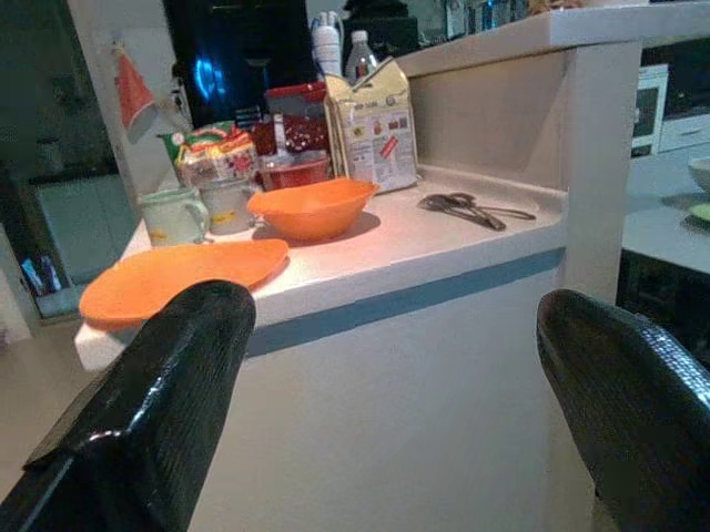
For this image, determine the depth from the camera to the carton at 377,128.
The depth is 80.7cm.
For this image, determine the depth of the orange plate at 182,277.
The depth is 52.3cm.
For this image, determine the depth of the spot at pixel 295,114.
The depth is 87.5cm.
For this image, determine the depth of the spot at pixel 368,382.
The depth is 55.9cm.
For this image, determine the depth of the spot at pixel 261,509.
The depth is 56.4cm.
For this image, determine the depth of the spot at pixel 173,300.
The depth is 8.5cm.
